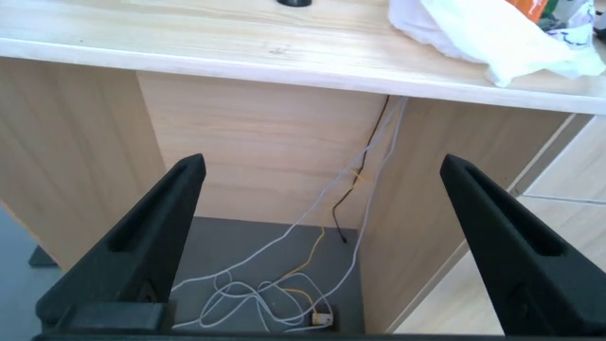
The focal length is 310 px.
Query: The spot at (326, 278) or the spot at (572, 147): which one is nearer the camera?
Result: spot at (572, 147)
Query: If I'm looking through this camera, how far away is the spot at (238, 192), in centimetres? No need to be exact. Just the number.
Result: 123
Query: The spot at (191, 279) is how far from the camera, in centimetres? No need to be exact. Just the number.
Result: 118
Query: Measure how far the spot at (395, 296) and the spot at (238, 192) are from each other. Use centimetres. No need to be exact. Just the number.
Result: 68
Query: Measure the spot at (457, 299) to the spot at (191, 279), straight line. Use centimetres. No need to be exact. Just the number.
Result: 92
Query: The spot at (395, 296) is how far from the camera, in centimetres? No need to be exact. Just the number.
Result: 87
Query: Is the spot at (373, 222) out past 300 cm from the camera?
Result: No.
